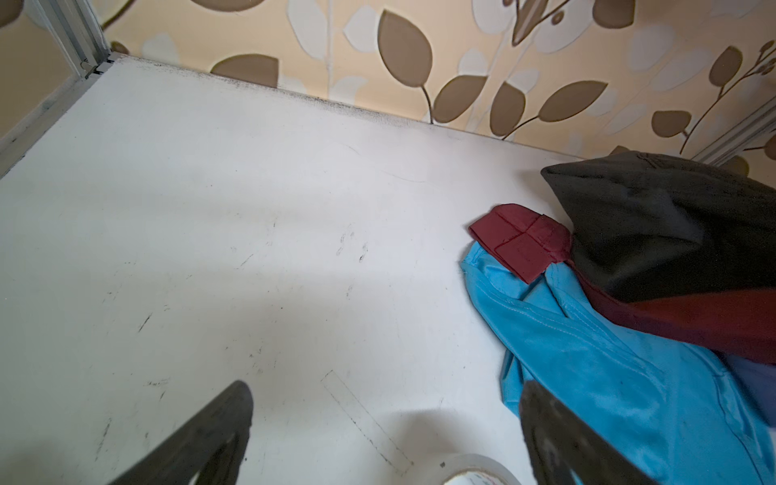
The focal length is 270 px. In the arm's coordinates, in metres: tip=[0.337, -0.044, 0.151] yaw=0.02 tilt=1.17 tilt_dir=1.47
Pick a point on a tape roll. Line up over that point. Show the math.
Tape roll: at (473, 469)
Going straight down, the gripper lands at: (332, 441)
Error right in the image ≈ 0.092 m
Error up in the image ≈ -0.016 m
Image right, in the arm's axes = (cos(yaw), sin(yaw)) = (cos(0.02), sin(0.02)) = (1.000, 0.020)
Image up, in the arm's axes = (-sin(yaw), cos(yaw)) = (-0.020, 1.000)
Move = error right * image right + error up * image up = 0.092 * (1.000, 0.020) + (-0.016) * (-0.020, 1.000) = (0.092, -0.014) m
Goal = tip + move = (0.337, -0.044) + (0.092, -0.014) = (0.429, -0.058) m
Distance to move = sqrt(0.092^2 + (-0.014)^2) = 0.093 m
Lined up already (within 0.02 m)? 0.093 >= 0.02, so no
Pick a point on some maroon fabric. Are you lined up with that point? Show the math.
Maroon fabric: at (537, 246)
Going straight down, the gripper lands at: (332, 441)
Error right in the image ≈ 0.255 m
Error up in the image ≈ 0.208 m
Image right, in the arm's axes = (cos(yaw), sin(yaw)) = (cos(0.02), sin(0.02)) = (1.000, 0.020)
Image up, in the arm's axes = (-sin(yaw), cos(yaw)) = (-0.020, 1.000)
Move = error right * image right + error up * image up = 0.255 * (1.000, 0.020) + 0.208 * (-0.020, 1.000) = (0.251, 0.213) m
Goal = tip + move = (0.337, -0.044) + (0.251, 0.213) = (0.588, 0.169) m
Distance to move = sqrt(0.251^2 + 0.213^2) = 0.329 m
Lined up (within 0.02 m)? 0.329 >= 0.02, so no
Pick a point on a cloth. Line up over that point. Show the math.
Cloth: at (650, 389)
Going straight down, the gripper lands at: (332, 441)
Error right in the image ≈ 0.319 m
Error up in the image ≈ 0.043 m
Image right, in the arm's axes = (cos(yaw), sin(yaw)) = (cos(0.02), sin(0.02)) = (1.000, 0.020)
Image up, in the arm's axes = (-sin(yaw), cos(yaw)) = (-0.020, 1.000)
Move = error right * image right + error up * image up = 0.319 * (1.000, 0.020) + 0.043 * (-0.020, 1.000) = (0.318, 0.049) m
Goal = tip + move = (0.337, -0.044) + (0.318, 0.049) = (0.655, 0.005) m
Distance to move = sqrt(0.318^2 + 0.049^2) = 0.322 m
Lined up already (within 0.02 m)? 0.322 >= 0.02, so no
